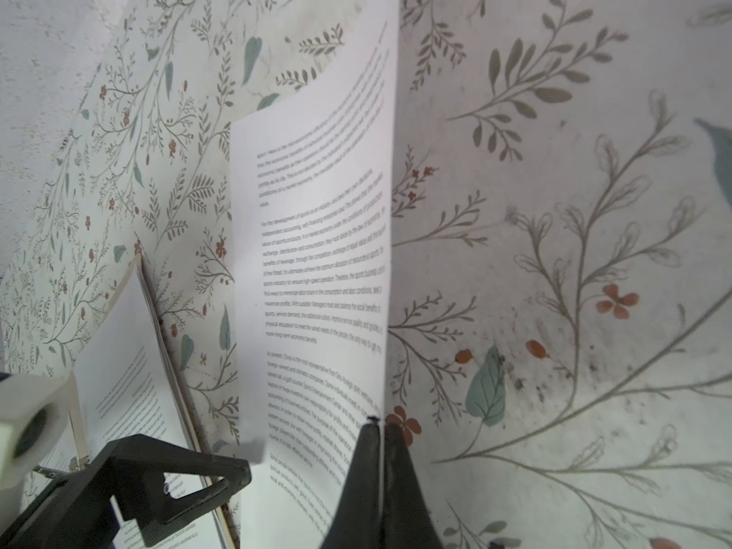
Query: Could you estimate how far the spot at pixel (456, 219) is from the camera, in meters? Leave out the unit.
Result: 0.141
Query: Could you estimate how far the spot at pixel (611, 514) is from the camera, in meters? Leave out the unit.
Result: 0.112
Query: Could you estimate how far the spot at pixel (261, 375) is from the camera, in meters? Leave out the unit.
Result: 0.219
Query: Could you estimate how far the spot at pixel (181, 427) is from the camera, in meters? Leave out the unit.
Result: 0.269
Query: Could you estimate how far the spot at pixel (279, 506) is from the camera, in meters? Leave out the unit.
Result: 0.207
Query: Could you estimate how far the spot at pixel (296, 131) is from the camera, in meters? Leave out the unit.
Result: 0.194
